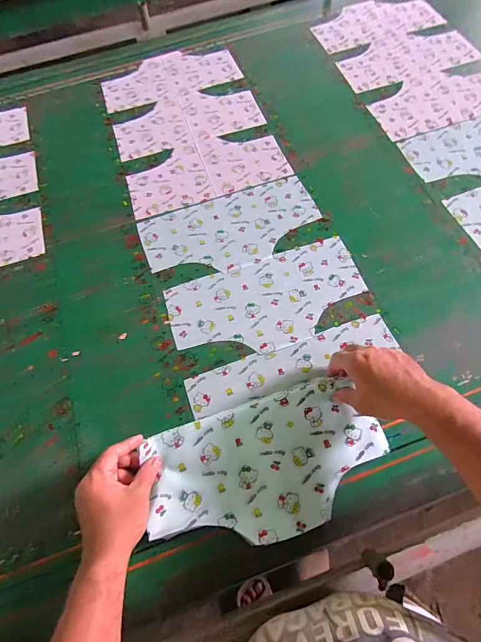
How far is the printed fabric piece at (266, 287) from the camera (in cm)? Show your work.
Edges: (172, 335), (361, 276)
True size ≈ 32.7 cm
Size in the image = √((361 - 172)² + (335 - 276)²) = 198 px
Focal length ≈ 380 px
Distance from the camera = focal length · true size / size in the image = 380 · 32.7 / 198 = 62.8 cm
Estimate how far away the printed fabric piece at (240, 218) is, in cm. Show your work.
Edges: (146, 257), (317, 206)
True size ≈ 32.9 cm
Size in the image = √((317 - 146)² + (257 - 206)²) = 178 px
Distance from the camera = focal length · true size / size in the image = 380 · 32.9 / 178 = 70.2 cm
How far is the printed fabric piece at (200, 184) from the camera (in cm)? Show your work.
Edges: (129, 193), (279, 147)
True size ≈ 32.1 cm
Size in the image = √((279 - 129)² + (193 - 147)²) = 157 px
Distance from the camera = focal length · true size / size in the image = 380 · 32.1 / 157 = 77.7 cm
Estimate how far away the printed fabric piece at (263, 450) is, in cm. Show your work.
Edges: (146, 528), (387, 441)
True size ≈ 34.3 cm
Size in the image = √((387 - 146)² + (528 - 441)²) = 256 px
Distance from the camera = focal length · true size / size in the image = 380 · 34.3 / 256 = 50.9 cm
